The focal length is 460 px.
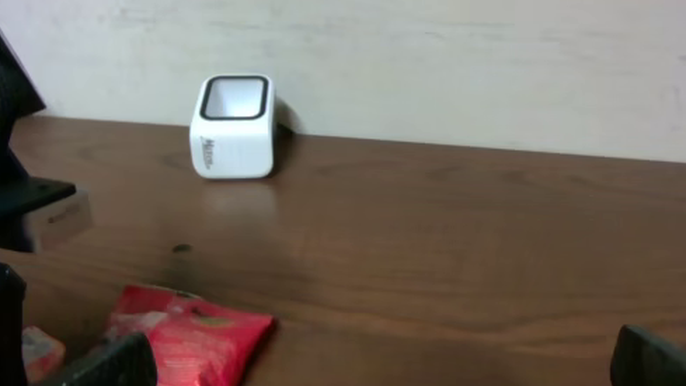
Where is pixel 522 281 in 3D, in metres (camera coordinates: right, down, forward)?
(0.145, 0.071, 0.356)

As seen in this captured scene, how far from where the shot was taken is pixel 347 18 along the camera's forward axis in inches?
21.54

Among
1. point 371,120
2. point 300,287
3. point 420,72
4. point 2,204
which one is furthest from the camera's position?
point 371,120

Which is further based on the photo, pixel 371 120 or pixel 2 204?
pixel 371 120

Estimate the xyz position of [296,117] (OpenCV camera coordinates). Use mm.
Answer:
(-61, -102, 623)

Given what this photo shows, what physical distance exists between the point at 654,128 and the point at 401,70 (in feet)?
1.057

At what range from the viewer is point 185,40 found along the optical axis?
60.1cm

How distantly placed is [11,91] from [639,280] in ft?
1.367

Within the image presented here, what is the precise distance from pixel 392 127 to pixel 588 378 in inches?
15.67

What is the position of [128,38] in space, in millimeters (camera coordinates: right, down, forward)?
(-278, -200, 616)

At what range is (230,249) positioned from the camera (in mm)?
405

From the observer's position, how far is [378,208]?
45.8cm

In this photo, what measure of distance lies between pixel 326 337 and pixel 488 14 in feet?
1.332

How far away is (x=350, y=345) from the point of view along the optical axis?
306 millimetres

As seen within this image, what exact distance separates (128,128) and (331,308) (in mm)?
460

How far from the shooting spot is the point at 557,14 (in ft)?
1.639

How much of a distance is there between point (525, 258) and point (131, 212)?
37.5cm

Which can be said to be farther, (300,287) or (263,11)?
(263,11)

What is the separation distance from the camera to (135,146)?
0.599 m

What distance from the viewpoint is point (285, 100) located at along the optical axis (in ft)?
2.016

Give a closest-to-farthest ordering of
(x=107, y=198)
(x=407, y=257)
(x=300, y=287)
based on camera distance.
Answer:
1. (x=300, y=287)
2. (x=407, y=257)
3. (x=107, y=198)

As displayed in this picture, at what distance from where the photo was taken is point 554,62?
52.4cm

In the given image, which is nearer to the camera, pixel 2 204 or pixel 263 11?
pixel 2 204
